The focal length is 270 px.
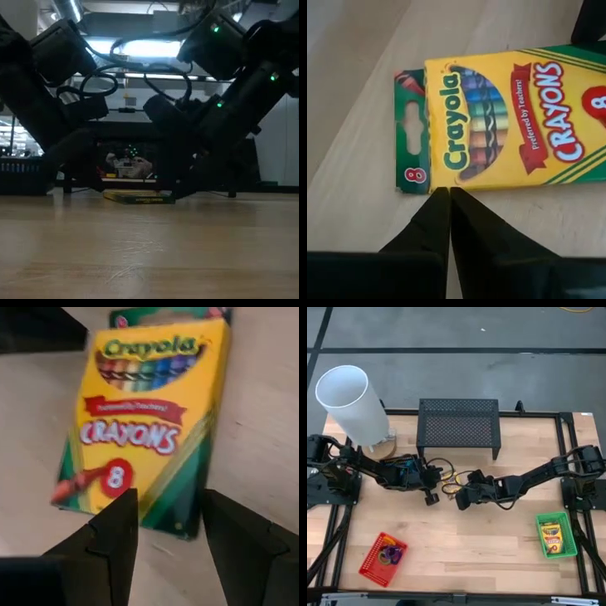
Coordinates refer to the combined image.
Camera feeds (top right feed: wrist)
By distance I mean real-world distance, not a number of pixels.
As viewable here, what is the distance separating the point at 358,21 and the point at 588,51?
145 millimetres

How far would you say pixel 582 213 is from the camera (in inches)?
5.12

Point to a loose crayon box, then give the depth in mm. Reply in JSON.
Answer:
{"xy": [526, 116], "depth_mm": 135}

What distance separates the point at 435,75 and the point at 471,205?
8.4 cm

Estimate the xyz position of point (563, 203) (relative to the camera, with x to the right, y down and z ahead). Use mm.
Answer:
(49, 25, 132)

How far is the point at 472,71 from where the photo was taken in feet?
0.478

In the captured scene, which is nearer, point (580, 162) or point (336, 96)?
point (580, 162)

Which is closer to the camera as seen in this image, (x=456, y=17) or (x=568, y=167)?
(x=568, y=167)

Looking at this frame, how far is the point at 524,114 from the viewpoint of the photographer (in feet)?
0.443

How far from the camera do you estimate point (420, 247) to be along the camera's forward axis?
6.0 centimetres

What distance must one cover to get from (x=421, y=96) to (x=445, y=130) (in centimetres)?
2.9

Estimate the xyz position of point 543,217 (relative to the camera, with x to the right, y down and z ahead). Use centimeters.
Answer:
(3.9, 3.2, 12.9)

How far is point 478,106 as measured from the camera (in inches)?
5.42

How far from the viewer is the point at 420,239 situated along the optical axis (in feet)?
0.208

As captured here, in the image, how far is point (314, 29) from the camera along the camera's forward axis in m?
0.180

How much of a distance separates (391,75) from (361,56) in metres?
0.027

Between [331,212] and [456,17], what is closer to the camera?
[331,212]

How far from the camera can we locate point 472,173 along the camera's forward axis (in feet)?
0.410
